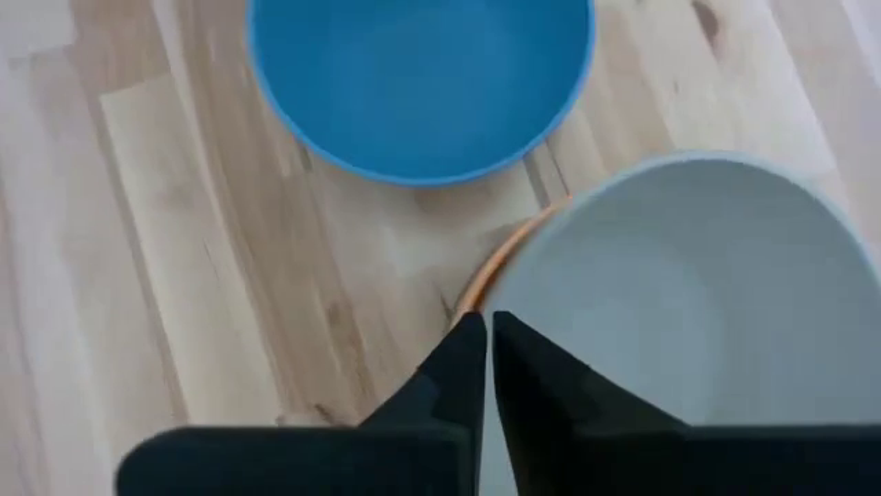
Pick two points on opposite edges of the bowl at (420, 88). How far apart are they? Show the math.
Physical size ≈ 13.3 cm
Edges: (264, 93), (578, 93)
Size in pixels = 578 - 264 = 314 px
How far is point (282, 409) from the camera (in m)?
0.24
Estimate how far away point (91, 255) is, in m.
0.25
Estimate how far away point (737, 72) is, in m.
0.27
